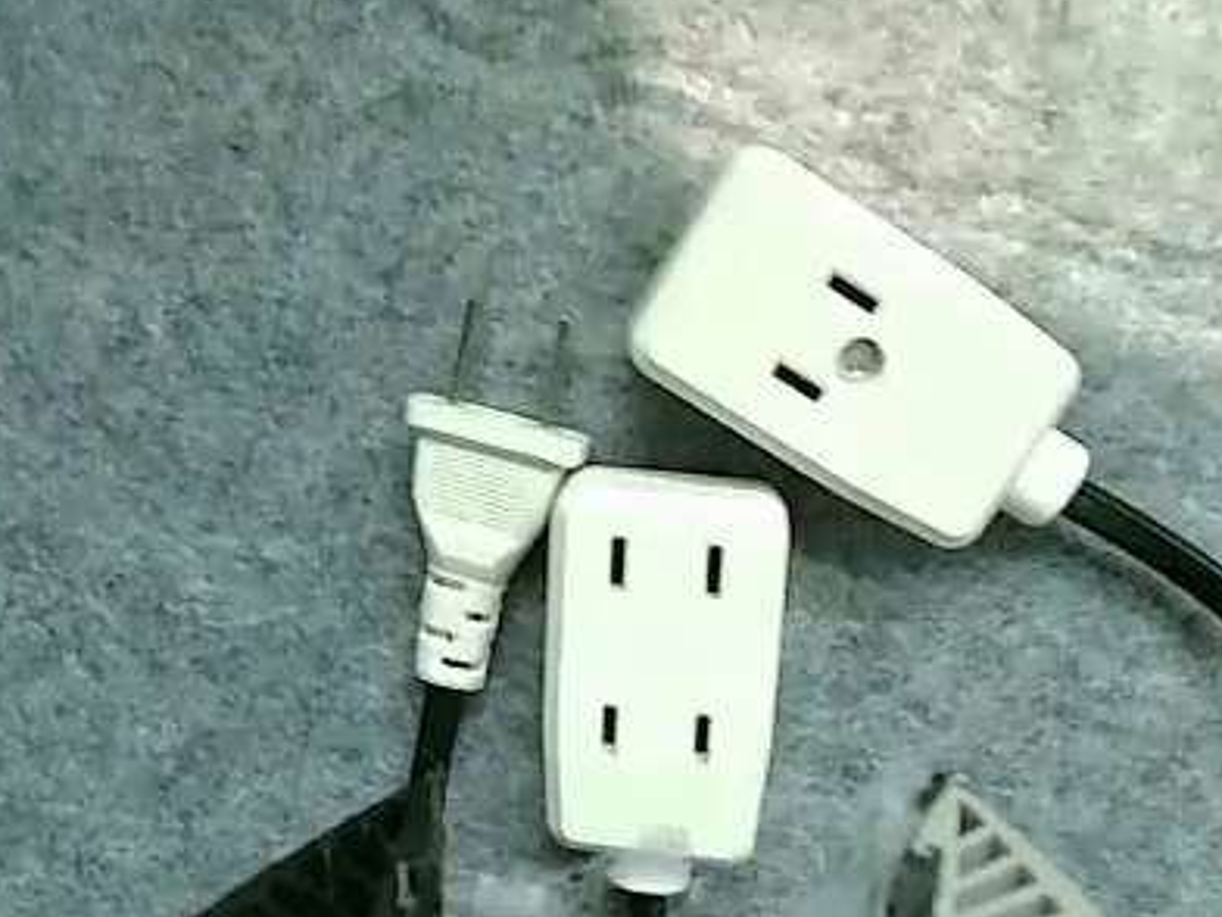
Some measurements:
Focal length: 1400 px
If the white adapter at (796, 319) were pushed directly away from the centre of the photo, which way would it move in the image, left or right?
right
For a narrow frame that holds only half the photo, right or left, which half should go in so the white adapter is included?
right
